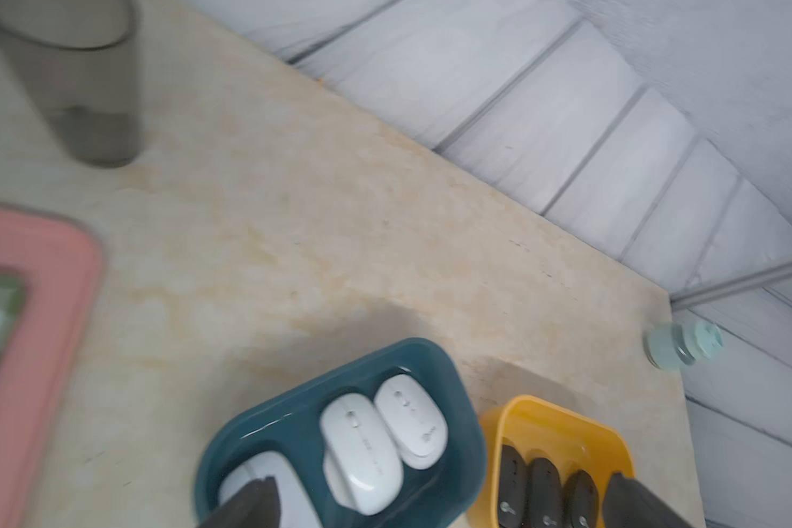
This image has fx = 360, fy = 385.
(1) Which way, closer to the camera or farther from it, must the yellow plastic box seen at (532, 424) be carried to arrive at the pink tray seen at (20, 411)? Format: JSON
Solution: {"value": "closer"}
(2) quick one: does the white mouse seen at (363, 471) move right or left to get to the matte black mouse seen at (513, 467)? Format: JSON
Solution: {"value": "right"}
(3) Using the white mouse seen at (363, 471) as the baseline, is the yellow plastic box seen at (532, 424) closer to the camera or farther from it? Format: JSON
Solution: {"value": "farther"}
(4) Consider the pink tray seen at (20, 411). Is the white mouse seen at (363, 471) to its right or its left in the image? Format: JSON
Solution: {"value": "right"}
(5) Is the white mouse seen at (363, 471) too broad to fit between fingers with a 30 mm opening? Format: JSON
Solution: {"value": true}
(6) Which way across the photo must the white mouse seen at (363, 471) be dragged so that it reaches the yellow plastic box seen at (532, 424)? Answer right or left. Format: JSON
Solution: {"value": "right"}
